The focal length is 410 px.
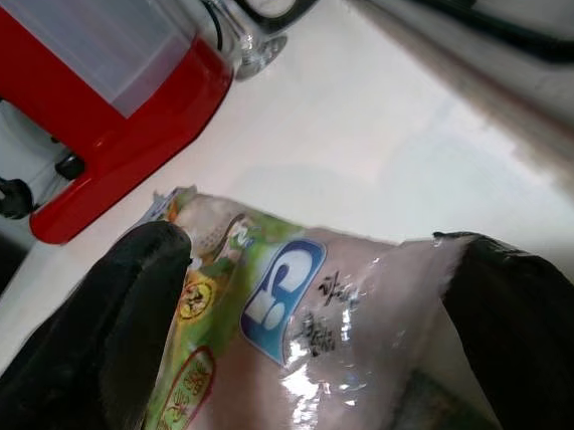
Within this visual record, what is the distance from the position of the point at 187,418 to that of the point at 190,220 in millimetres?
75

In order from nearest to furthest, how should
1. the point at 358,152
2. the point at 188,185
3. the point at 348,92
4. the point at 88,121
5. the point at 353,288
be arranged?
the point at 353,288 → the point at 358,152 → the point at 348,92 → the point at 188,185 → the point at 88,121

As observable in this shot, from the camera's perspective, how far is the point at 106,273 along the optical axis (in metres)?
0.072

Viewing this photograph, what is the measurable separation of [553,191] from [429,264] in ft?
0.189

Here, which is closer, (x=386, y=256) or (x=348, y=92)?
(x=386, y=256)

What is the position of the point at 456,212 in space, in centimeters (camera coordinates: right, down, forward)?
(5.5, -0.1, 13.1)

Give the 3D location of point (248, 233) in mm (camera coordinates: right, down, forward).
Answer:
(-13, 6, 133)

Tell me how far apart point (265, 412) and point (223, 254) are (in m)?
0.054

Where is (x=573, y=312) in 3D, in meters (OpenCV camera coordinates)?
(0.046, 0.016, 0.066)

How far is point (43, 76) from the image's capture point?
32.3 cm

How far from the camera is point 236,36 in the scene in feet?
1.293

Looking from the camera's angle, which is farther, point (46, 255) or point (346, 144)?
point (46, 255)

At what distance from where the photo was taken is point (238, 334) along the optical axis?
0.110 metres

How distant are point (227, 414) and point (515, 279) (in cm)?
7.3

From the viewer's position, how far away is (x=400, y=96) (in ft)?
0.620

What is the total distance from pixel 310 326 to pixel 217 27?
0.391m

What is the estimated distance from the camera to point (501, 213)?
121mm

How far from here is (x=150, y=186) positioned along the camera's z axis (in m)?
0.363

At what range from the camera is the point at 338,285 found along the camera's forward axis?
0.095 meters

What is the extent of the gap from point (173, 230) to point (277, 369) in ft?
0.136

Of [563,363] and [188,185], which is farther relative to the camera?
[188,185]

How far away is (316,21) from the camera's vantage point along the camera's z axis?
14.26 inches

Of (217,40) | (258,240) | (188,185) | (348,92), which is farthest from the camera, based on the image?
(217,40)
